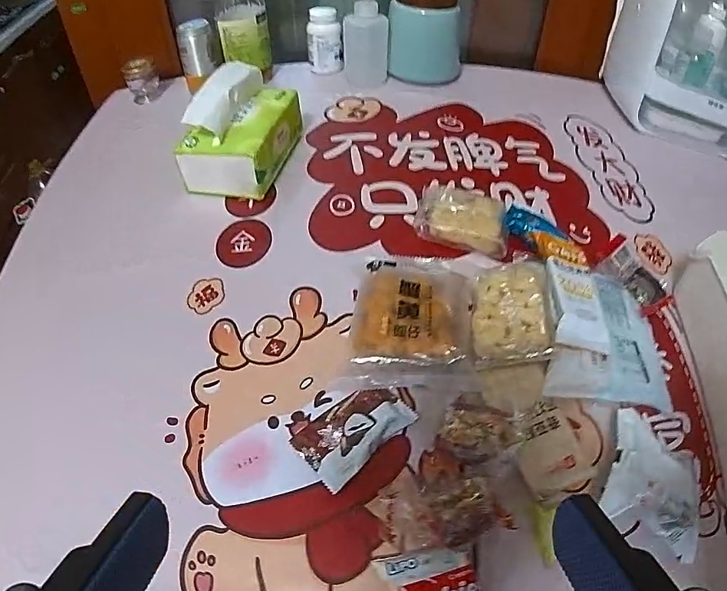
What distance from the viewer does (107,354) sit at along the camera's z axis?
37.4 cm

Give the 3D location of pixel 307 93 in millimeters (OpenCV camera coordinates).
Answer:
(-77, -289, 625)

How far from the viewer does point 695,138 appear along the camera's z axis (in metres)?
0.589

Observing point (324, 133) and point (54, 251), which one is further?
point (324, 133)

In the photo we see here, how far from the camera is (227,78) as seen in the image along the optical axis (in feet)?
1.466

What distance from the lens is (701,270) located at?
0.359m

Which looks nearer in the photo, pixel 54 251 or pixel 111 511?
pixel 111 511

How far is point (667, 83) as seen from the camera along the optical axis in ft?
1.690

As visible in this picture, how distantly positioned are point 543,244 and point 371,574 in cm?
30.0

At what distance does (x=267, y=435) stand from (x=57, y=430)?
0.626 feet

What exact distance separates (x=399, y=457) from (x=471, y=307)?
5.00 inches

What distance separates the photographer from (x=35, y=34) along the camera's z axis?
4.103 feet

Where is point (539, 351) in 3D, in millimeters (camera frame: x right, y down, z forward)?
(129, 38, 329)

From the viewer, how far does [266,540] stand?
28.6 centimetres

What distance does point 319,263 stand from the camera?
0.431 meters

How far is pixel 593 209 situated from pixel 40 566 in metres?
0.645

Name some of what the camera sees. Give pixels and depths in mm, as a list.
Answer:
- white cabinet (696,54): 498 mm
- tissue box (240,142): 443 mm
- teal canister (424,34): 575 mm

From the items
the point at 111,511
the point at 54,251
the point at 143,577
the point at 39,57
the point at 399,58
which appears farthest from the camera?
the point at 39,57
